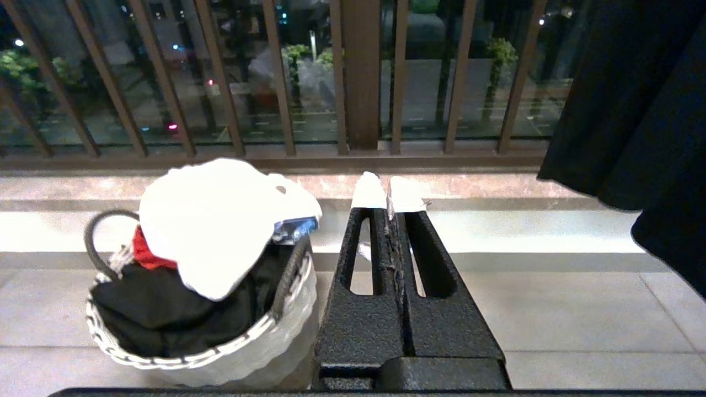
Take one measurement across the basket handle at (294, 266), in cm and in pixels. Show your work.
Real span ≈ 13.0 cm
Opposite edges: (273, 315), (308, 235)
Span in pixels = √((308 - 273)² + (315 - 235)²) = 87 px
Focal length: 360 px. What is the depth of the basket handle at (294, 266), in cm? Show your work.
Depth = focal length × real span / span in pixels = 360 × 13.0 / 87 = 53.8 cm
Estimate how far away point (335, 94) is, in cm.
77.9
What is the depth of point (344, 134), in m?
0.84
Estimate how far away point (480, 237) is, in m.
0.95
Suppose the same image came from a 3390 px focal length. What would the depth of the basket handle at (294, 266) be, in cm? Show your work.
Depth = focal length × real span / span in pixels = 3390 × 13.0 / 87 = 506.6 cm
